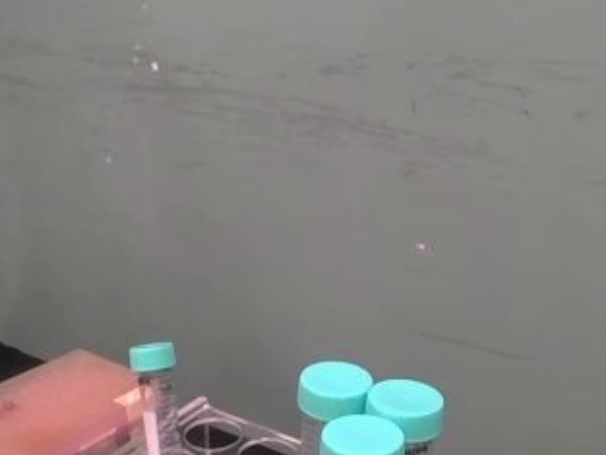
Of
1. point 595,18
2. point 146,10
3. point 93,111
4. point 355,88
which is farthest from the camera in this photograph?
point 93,111

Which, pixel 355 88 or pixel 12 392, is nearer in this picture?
pixel 12 392

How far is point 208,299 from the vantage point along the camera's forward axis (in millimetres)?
880

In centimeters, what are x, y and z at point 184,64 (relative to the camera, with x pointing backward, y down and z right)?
(-80.8, -16.5, -12.0)

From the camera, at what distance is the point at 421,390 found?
33.2 cm

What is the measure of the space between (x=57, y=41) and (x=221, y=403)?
460mm

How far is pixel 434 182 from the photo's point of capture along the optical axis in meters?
0.686

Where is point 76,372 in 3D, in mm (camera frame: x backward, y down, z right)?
(-484, 93, -143)

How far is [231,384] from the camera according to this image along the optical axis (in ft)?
2.937

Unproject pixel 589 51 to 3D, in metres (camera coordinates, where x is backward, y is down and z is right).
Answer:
(-0.587, -0.134, 0.220)

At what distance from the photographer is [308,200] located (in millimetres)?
767

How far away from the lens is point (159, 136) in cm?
85.5

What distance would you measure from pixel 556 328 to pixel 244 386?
38.3 centimetres

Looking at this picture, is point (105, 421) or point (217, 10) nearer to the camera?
point (105, 421)

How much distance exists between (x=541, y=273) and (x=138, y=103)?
47.0cm

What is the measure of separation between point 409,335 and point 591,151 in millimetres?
249

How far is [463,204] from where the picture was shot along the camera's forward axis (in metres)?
0.675

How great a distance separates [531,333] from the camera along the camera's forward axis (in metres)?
0.669

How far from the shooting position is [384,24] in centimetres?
67.5

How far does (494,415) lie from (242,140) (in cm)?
37.1

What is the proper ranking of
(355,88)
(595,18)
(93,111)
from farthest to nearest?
(93,111)
(355,88)
(595,18)

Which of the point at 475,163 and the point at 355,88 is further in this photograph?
the point at 355,88

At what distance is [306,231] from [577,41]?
0.315 m
